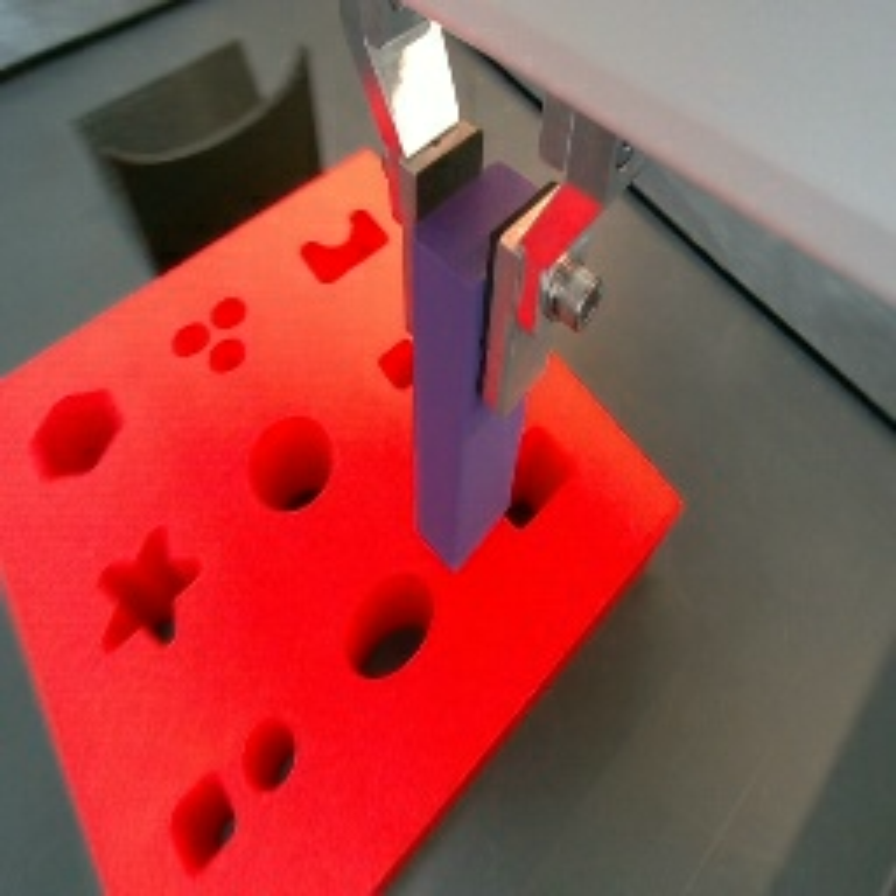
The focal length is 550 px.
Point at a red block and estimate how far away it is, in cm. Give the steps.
Position in the image: (253, 670)
Edge pixels: (73, 336), (469, 776)
Apparent span = sqrt((469 - 73)^2 + (776 - 336)^2) = 592 px
True span: about 23.1 cm
Depth = focal length * true span / apparent span = 550 * 23.1 / 592 = 21.5 cm
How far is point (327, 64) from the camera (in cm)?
44.0
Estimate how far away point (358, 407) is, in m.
0.24
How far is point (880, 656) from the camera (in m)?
0.26
